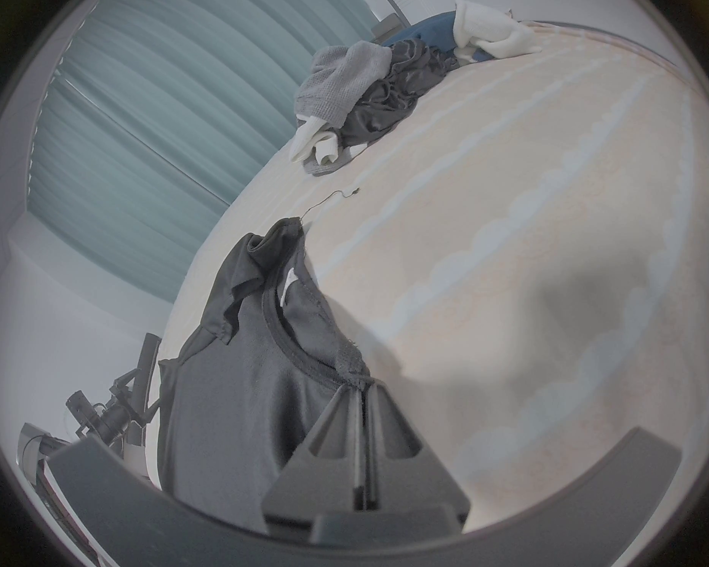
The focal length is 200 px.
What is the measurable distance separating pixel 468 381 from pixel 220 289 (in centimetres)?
23.1

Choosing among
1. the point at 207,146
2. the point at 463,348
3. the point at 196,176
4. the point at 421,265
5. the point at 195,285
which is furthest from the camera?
the point at 196,176

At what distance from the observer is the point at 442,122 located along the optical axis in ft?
0.522

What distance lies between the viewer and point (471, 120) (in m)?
0.135

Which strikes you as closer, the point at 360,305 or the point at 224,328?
the point at 360,305

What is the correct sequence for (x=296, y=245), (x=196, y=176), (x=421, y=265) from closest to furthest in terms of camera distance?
(x=421, y=265) → (x=296, y=245) → (x=196, y=176)

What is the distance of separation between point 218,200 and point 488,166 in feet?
5.904

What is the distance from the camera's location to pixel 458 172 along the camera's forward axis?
0.396 ft

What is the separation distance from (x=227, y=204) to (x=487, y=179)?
1791mm

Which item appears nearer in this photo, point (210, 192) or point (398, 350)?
point (398, 350)

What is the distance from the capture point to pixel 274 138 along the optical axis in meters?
1.124

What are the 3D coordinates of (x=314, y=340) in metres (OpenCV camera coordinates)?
(-0.025, 0.036, 0.122)

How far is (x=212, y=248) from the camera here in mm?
677

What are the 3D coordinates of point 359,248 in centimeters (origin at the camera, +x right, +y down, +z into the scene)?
(0.3, -2.6, 14.7)

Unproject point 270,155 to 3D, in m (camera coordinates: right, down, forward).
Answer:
(-0.612, -0.917, 1.208)

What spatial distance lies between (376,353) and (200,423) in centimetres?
25.7

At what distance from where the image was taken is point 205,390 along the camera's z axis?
0.659ft

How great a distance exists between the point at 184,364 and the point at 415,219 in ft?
1.415

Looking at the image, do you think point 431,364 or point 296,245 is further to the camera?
point 296,245

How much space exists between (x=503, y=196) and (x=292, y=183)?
35.6 cm

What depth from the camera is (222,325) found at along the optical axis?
0.655ft

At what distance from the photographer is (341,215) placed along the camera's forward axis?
0.183 meters

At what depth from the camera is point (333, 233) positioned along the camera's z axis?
17.6 cm
